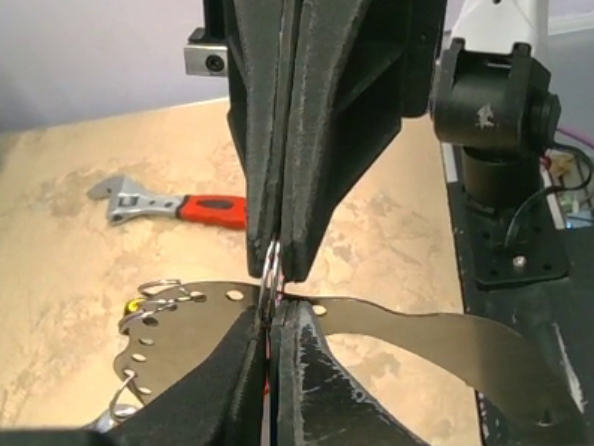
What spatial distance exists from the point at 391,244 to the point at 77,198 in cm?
36.3

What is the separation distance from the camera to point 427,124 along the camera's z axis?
665mm

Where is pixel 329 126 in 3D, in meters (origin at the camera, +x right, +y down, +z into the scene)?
(0.007, -0.020, 0.136)

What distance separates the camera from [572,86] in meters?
0.644

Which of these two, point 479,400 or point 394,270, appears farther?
point 394,270

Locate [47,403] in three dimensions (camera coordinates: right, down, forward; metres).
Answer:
(-0.200, 0.144, 0.523)

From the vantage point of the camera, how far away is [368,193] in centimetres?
60.9

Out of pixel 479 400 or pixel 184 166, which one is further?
pixel 184 166

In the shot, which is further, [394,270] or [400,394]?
[394,270]

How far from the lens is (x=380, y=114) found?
18.1 cm

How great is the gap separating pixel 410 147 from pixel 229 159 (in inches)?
7.70

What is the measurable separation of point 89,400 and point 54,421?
2.9 cm

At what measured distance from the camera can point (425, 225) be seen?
0.565 metres

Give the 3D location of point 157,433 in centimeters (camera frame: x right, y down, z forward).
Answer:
(-1.7, 2.5, 7.8)

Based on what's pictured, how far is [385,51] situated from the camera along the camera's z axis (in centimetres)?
16.9

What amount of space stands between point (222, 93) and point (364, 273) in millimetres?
397

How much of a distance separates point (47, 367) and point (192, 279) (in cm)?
14.1

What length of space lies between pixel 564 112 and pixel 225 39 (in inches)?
20.16

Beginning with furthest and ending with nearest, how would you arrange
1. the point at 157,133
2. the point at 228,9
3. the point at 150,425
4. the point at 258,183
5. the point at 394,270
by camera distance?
the point at 157,133, the point at 394,270, the point at 228,9, the point at 258,183, the point at 150,425

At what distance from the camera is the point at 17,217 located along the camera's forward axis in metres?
0.713

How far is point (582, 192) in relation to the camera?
53.4cm

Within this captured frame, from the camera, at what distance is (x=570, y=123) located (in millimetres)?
605

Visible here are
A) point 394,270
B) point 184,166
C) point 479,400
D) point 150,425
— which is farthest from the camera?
point 184,166
